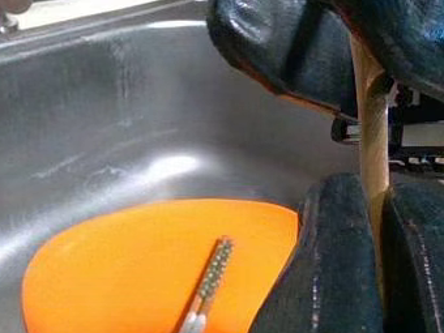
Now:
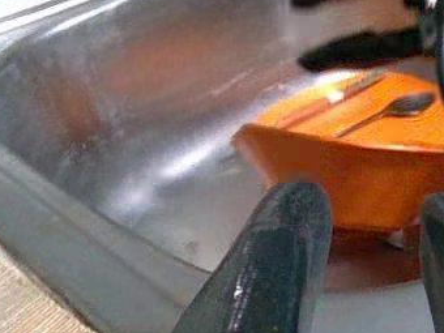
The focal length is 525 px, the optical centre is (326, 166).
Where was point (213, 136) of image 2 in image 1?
[32, 222]
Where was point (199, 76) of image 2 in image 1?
[22, 158]
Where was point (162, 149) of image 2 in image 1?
out of view
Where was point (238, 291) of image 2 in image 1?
on the gripper
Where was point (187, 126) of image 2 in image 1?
[2, 211]
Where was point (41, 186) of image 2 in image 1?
out of view
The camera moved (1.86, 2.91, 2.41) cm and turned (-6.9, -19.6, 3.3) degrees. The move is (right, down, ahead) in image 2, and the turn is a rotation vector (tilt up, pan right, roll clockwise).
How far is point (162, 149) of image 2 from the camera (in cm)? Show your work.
Match in image 1: out of view, so can't triangulate
Depth: about 47.4 cm
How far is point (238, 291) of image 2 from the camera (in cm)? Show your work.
Match in image 1: it moves with the camera, so can't triangulate
Depth: about 6.6 cm
